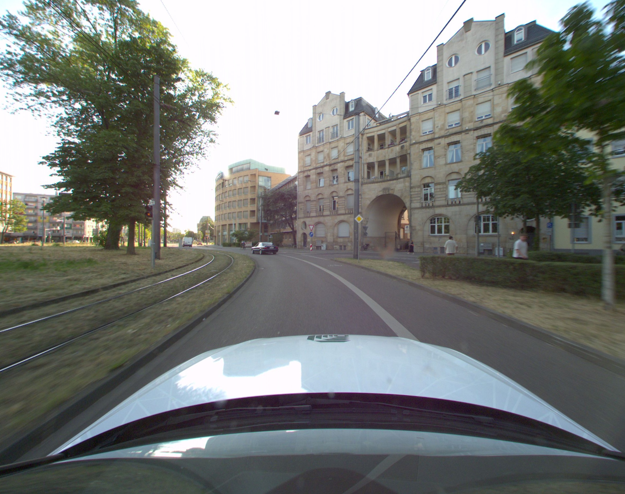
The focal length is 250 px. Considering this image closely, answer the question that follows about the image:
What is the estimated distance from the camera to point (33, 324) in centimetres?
483

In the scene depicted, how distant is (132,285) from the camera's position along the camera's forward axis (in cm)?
873

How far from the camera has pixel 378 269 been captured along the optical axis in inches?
461

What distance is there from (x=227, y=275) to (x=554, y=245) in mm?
27811

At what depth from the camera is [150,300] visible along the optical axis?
660cm

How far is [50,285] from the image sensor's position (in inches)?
297

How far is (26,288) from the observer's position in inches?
279

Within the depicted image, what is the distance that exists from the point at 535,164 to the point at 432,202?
67.3ft

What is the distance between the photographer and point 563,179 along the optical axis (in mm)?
10860

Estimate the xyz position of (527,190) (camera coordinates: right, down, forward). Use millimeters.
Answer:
(9484, -2454, 10652)

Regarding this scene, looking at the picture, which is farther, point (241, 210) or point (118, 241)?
point (241, 210)

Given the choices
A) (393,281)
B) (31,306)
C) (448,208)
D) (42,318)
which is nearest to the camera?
(42,318)

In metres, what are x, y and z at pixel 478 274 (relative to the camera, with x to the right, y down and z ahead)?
(5.17, 0.82, 7.64)

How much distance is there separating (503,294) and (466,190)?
9.11 metres

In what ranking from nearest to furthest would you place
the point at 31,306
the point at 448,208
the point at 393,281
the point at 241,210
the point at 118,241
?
the point at 31,306 → the point at 393,281 → the point at 118,241 → the point at 448,208 → the point at 241,210

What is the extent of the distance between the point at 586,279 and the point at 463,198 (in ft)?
80.9

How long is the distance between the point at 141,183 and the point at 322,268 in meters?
13.1

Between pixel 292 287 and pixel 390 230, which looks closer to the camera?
pixel 292 287

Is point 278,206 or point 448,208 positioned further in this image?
point 278,206

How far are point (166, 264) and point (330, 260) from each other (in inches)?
402

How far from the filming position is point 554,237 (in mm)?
21878

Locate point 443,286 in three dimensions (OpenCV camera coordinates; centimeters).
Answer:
(376, 112, 714)

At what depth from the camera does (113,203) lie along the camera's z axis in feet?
50.3
